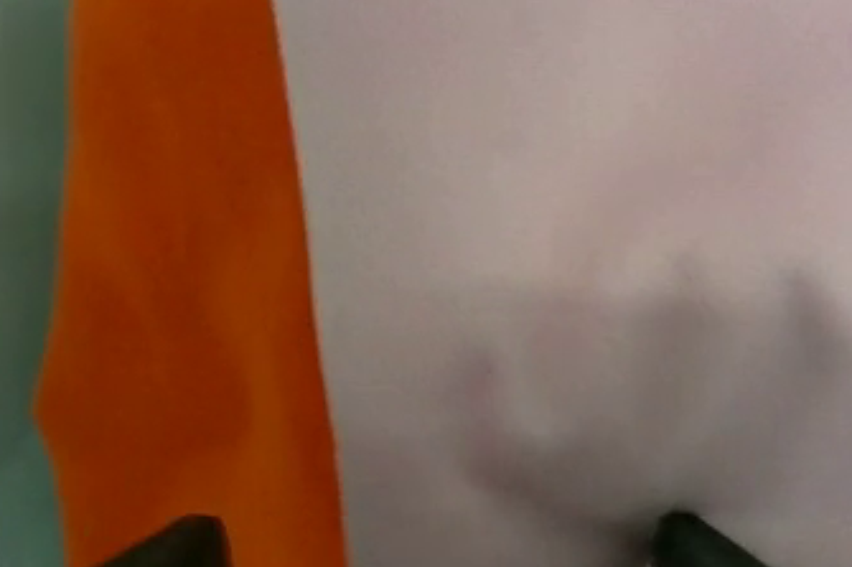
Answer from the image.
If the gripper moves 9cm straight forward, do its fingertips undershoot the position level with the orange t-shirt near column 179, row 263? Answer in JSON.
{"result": false}

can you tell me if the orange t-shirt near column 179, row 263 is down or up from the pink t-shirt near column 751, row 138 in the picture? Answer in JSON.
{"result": "down"}

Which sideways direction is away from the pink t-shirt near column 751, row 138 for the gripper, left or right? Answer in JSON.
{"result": "left"}

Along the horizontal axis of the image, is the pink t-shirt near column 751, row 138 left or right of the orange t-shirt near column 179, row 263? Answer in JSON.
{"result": "right"}

